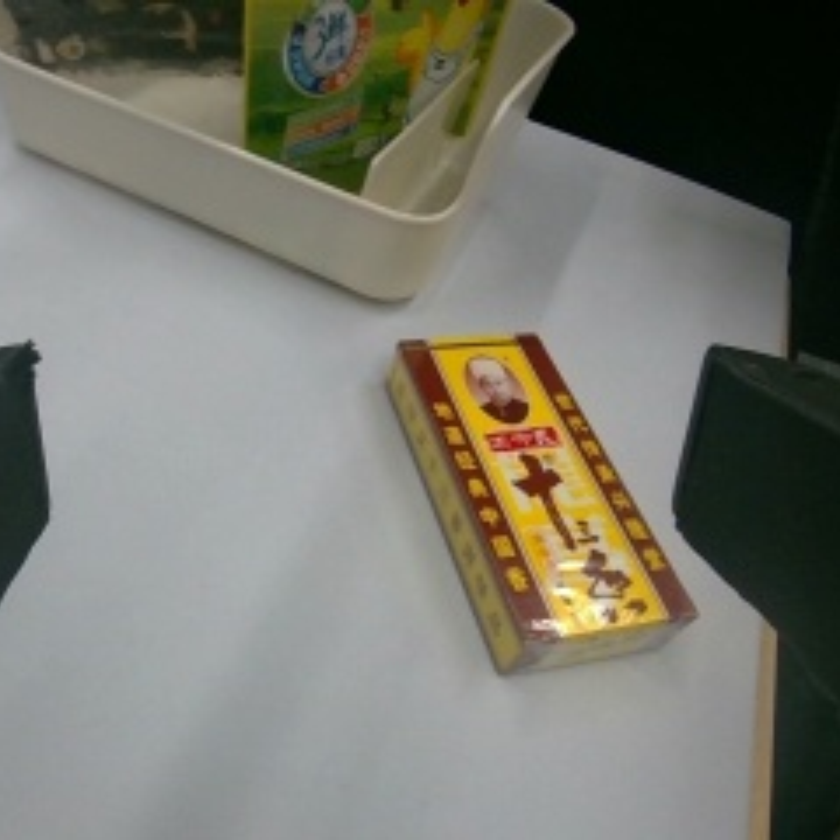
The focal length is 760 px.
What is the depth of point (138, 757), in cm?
19.3
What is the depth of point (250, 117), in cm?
28.6
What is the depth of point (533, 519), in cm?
23.5
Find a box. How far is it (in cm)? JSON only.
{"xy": [579, 600], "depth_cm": 21.8}
